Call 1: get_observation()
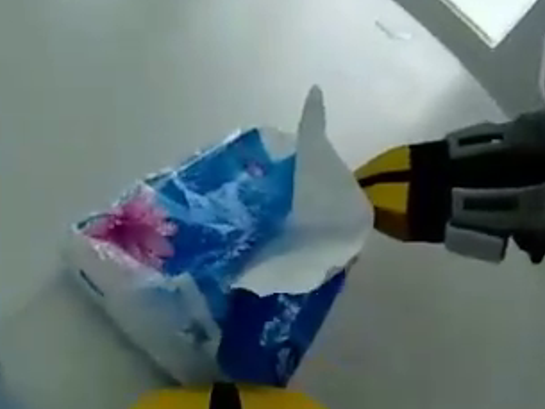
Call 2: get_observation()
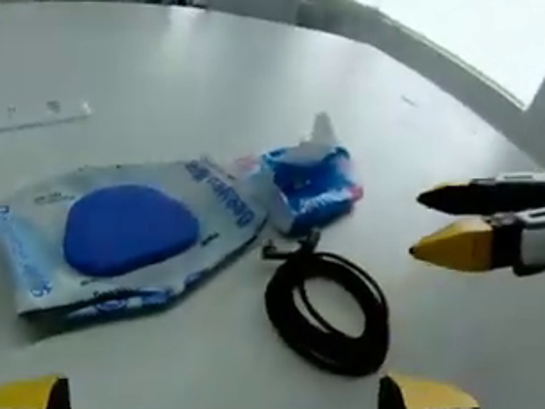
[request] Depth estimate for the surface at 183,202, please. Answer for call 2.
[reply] Its depth is about 0.304 metres.
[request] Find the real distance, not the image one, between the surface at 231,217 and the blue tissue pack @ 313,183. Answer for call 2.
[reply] It's about 0.106 metres.
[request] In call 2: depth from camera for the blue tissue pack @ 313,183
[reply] Around 0.382 metres.
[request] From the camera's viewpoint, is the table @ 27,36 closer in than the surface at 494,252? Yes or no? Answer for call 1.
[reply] No
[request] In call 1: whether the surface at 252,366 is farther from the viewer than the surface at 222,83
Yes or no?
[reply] No
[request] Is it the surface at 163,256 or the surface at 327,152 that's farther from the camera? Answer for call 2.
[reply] The farther one is the surface at 327,152.
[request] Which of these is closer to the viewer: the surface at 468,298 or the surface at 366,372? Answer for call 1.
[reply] That would be the surface at 366,372.
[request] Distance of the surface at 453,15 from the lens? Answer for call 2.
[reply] Depth: 1.967 metres.
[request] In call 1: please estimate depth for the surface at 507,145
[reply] 0.178 metres, roughly.
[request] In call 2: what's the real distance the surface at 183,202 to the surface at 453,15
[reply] Straight line: 2.373 metres.
